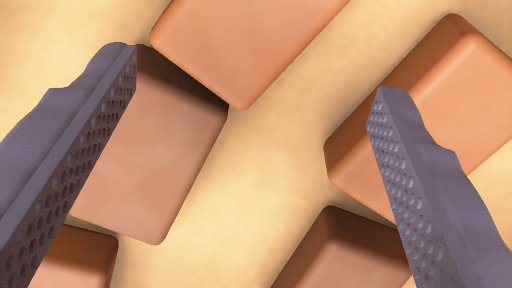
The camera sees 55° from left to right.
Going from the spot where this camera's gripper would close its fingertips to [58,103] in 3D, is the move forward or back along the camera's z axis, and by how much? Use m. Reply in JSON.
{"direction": "back", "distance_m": 0.047}

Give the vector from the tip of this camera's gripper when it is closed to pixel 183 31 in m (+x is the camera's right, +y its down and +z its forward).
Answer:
(-0.041, -0.044, 0.105)

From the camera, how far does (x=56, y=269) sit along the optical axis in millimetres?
377

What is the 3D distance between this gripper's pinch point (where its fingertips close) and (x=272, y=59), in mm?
117

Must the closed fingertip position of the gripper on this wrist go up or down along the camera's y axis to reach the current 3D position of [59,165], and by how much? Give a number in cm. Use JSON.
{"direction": "down", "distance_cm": 2.4}

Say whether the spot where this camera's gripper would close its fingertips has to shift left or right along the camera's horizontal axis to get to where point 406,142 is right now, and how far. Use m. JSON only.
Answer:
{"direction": "right", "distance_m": 0.041}

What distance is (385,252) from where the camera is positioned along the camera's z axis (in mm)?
369

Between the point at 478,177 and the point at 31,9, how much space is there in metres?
0.345

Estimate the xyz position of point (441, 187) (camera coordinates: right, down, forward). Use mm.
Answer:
(44, 10, 116)

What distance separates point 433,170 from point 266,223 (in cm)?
29.7

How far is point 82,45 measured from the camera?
0.332 meters

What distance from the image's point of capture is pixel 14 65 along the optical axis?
1.119 ft

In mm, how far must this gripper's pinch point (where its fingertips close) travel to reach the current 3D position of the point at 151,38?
133

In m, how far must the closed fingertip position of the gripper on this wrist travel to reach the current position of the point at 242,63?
0.118

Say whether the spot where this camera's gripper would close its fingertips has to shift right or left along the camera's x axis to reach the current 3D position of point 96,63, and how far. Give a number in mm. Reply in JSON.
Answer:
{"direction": "left", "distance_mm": 47}

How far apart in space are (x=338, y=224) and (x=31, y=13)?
262 mm

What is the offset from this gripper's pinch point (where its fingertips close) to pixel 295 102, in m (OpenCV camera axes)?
(0.028, -0.010, 0.182)

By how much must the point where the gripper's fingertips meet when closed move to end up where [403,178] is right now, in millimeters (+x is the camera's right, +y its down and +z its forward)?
(39, 28, -40)

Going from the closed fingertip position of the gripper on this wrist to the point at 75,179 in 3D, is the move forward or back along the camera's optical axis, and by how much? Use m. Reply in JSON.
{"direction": "back", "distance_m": 0.053}

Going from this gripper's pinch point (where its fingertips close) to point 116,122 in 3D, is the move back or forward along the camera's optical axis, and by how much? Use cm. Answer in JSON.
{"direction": "back", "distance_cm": 2.1}
